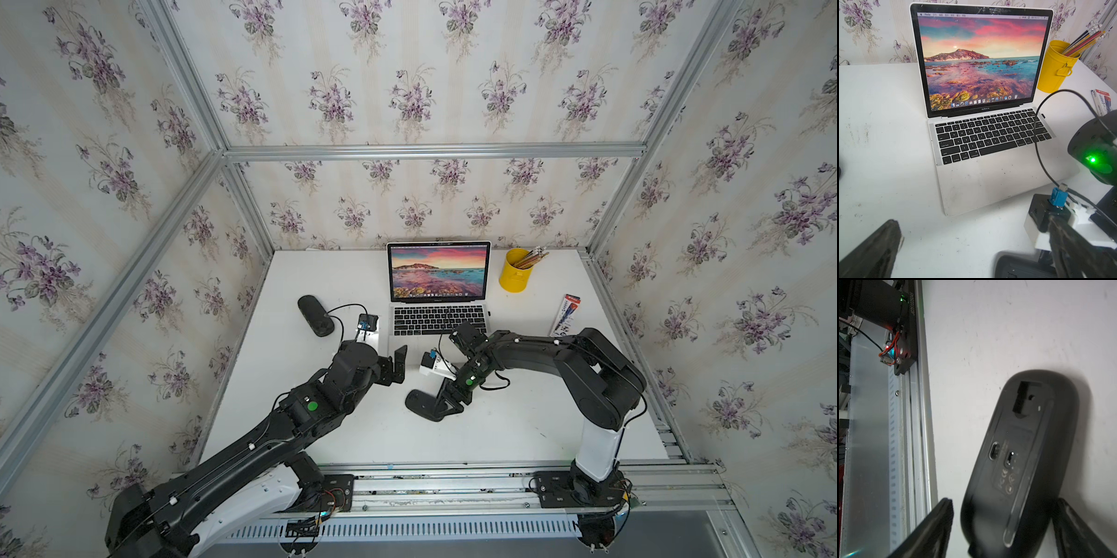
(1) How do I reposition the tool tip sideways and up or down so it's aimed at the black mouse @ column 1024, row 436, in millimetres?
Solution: Right 12 millimeters, up 42 millimeters
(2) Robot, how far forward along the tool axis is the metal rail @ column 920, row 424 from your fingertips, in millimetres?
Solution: 121 millimeters
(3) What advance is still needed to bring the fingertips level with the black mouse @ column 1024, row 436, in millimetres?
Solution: 9 millimeters
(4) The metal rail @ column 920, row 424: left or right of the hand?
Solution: Left
